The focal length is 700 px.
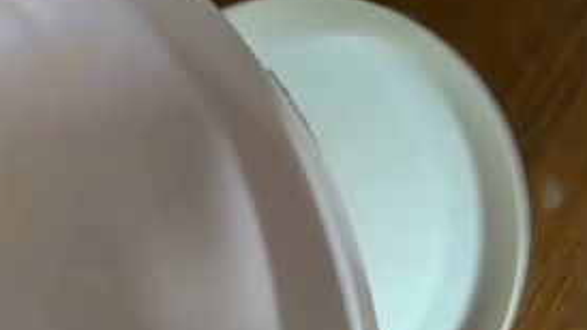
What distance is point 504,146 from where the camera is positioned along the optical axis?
0.25 m

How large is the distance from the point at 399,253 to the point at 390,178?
29 mm

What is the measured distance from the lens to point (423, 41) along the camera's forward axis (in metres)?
0.27

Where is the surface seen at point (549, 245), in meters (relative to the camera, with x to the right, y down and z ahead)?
(0.093, 0.029, 0.244)

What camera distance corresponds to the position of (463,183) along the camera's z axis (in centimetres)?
25.5

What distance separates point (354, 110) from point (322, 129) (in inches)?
0.60

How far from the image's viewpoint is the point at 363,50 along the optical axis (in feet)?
0.91

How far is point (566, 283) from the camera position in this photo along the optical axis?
24.0cm

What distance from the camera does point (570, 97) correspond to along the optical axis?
249 millimetres

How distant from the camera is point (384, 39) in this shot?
0.892ft

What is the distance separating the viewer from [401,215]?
262 mm

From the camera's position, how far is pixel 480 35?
26.6 cm

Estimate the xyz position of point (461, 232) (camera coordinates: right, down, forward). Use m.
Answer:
(0.063, 0.025, 0.253)

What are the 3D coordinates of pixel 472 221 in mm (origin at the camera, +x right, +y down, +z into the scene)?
(67, 21, 252)
